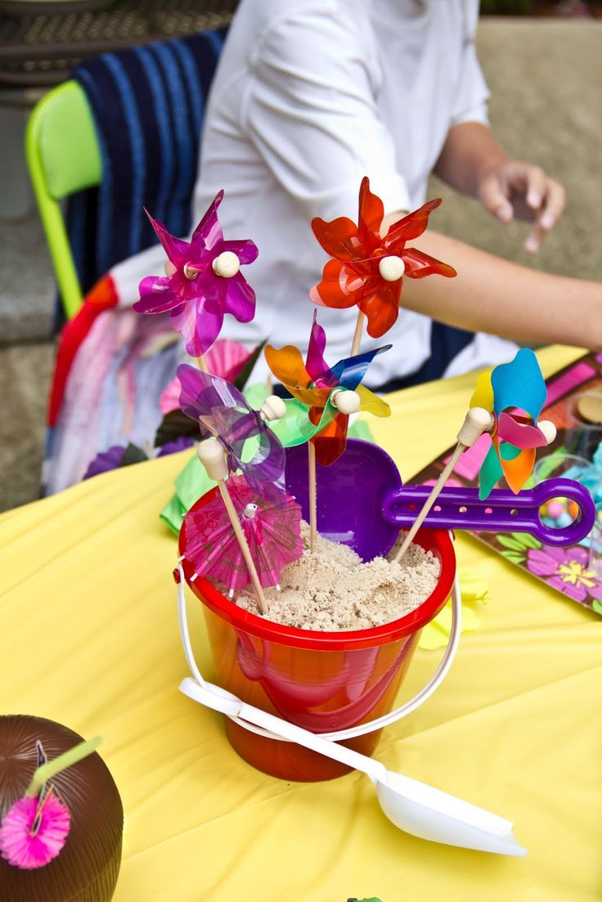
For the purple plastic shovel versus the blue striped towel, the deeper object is the blue striped towel.
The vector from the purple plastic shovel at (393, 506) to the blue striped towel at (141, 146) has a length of 76 cm.
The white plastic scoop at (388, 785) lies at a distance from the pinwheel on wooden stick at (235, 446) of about 22 cm.
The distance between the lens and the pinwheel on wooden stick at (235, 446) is 74 cm.
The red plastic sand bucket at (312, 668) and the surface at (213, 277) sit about 22 cm from each other.
